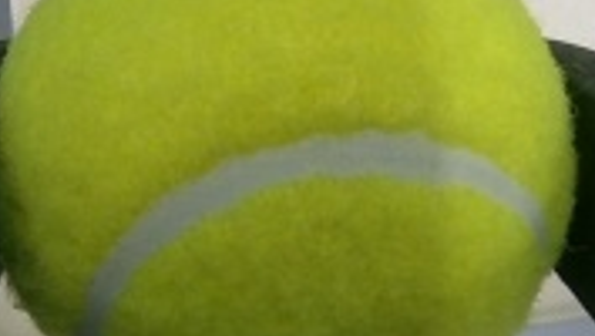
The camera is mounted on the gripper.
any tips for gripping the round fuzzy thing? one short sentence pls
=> Close the jaws evenly on opposite sides and squeeze gently, since it can roll.
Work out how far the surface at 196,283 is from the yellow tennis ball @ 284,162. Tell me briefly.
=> About 1.4 cm apart.
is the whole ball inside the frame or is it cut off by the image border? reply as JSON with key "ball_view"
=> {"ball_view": "cut off"}
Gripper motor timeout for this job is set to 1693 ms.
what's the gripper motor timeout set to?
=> 1693 ms
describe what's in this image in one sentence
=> A close-up of a yellow-green tennis ball with a curved pale grey seam fills most of the frame, with dark shapes at its left and right edges.
